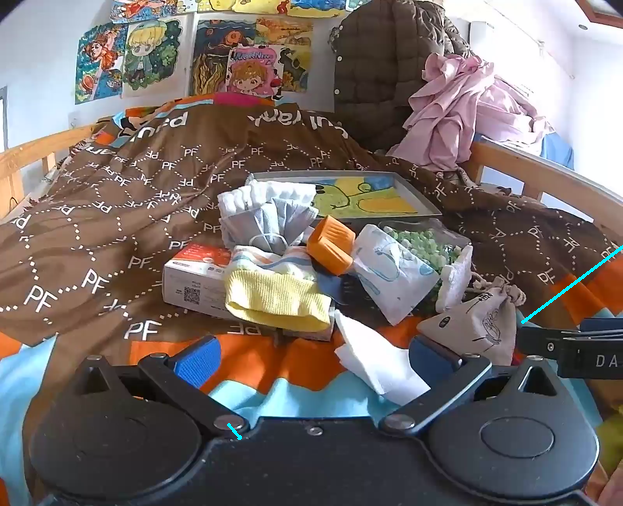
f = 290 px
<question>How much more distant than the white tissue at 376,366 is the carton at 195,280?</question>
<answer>60 millimeters</answer>
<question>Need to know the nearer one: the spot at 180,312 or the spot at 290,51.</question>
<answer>The spot at 180,312</answer>
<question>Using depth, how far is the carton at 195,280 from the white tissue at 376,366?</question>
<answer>191 millimeters</answer>
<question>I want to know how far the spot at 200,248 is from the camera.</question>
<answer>328 millimeters</answer>
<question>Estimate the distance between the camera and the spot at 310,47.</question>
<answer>1054 millimeters</answer>
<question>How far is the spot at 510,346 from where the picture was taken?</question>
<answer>244 millimeters</answer>
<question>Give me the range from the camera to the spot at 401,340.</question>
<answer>286 millimeters</answer>
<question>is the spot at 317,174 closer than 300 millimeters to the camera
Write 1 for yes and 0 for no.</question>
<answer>0</answer>
